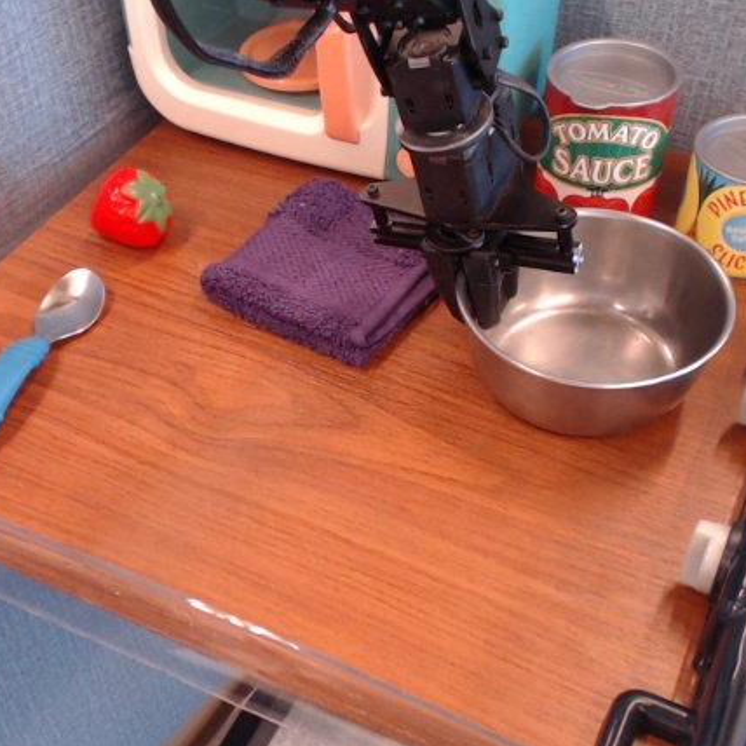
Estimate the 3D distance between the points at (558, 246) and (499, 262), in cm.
2.7
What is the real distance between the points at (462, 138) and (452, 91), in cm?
1.9
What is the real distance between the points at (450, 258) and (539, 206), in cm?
5.0
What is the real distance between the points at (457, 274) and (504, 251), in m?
0.03
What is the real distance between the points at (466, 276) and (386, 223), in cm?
4.5
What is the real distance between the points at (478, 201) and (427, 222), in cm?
3.8
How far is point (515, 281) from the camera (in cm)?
50.2
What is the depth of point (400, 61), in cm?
40.3
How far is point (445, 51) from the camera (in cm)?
39.8
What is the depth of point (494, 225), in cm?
45.1
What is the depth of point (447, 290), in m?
0.49
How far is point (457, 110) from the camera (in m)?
0.41
